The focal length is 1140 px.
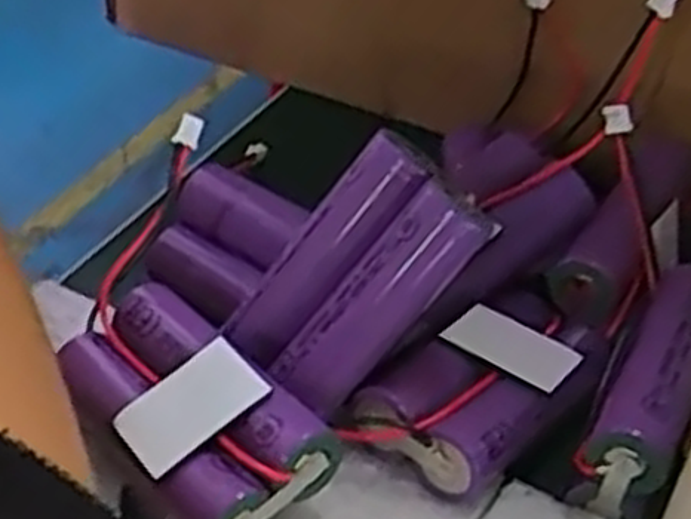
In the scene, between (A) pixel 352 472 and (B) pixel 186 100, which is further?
(B) pixel 186 100

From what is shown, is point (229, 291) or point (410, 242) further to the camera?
point (229, 291)

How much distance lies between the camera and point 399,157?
24.9cm

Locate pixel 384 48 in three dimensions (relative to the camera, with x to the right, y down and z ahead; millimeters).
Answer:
(12, -67, 369)

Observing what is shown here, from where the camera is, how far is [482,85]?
36.4 centimetres

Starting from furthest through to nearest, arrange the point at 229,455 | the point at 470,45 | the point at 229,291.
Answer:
the point at 470,45
the point at 229,291
the point at 229,455

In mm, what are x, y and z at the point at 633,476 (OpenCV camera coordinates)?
(62, 47, 245)

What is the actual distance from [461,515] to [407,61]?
16.8 centimetres

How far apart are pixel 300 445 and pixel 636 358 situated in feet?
0.273

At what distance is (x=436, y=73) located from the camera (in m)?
0.366

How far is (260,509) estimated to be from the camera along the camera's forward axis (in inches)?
8.95

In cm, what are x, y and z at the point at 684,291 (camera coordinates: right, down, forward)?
(8.2, 0.8, 27.9)

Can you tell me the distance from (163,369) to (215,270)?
56mm

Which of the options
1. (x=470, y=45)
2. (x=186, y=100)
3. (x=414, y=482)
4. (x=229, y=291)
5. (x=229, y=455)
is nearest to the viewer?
(x=229, y=455)

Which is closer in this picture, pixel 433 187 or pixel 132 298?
pixel 433 187

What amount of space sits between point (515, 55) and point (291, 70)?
0.085 metres

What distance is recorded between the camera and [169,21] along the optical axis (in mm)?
407

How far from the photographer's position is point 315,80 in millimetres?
395

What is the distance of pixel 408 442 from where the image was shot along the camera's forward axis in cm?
25.2

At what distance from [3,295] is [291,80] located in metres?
0.183

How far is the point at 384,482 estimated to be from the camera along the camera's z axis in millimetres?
255

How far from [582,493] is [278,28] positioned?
7.85 inches

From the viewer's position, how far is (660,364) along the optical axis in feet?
0.847
